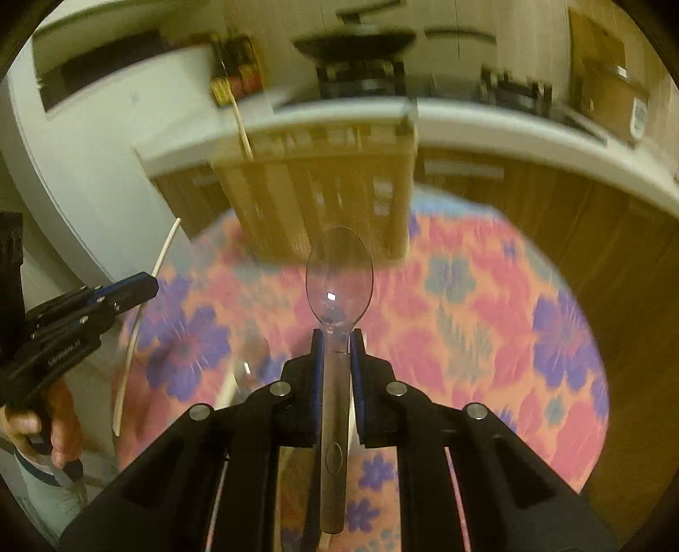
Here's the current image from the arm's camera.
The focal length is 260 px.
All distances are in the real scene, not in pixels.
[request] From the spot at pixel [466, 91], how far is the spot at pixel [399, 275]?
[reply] 19.0 inches
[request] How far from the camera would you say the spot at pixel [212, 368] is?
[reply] 9.2 inches
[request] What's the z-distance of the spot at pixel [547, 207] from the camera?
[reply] 15.0 inches
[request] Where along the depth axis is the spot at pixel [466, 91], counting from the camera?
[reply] 16.5 inches
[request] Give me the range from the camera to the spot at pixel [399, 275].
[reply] 10.8 inches
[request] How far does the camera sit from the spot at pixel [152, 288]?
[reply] 6.3 inches
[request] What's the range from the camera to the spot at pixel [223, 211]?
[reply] 22.3 inches
